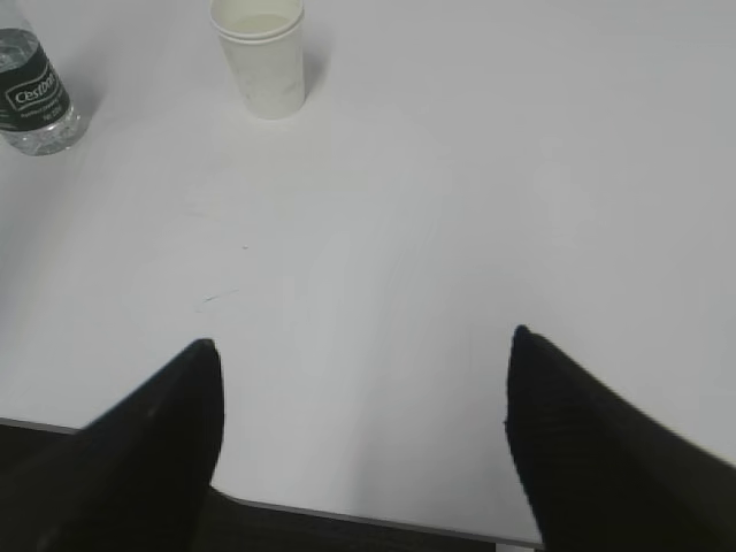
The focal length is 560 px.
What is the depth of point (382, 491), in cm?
31.3
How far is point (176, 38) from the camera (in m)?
0.56
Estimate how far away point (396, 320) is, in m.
0.37
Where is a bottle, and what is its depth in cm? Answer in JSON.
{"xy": [35, 97], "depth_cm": 40.9}
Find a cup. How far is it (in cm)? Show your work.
Position in the image: (262, 52)
Endpoints: (226, 60), (302, 58)
Span in the image = √((302 − 226)² + (60 − 58)²) = 76 px
Real span ≈ 5.9 cm
Depth = focal length × real span ÷ span in the image = 560 × 5.9 ÷ 76 = 43.5 cm
